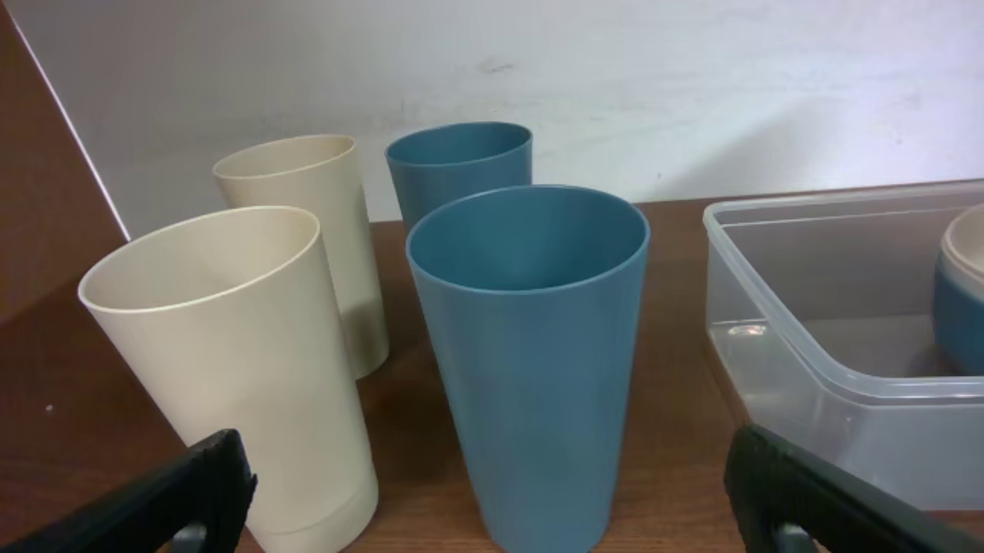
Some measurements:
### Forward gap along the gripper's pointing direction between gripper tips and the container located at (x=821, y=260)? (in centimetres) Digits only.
25.6

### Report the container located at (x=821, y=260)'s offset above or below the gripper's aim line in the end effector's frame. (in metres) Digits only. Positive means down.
+0.074

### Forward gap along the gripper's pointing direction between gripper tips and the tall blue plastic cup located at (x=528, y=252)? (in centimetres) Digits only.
15.1

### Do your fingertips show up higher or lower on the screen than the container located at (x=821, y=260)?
lower

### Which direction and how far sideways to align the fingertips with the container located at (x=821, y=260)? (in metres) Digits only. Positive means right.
+0.237

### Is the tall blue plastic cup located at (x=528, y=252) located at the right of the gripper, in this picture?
yep

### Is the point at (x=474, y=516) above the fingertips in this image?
nope

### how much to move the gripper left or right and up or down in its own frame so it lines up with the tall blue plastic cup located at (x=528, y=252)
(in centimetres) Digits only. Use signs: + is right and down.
+1.7, +2.3

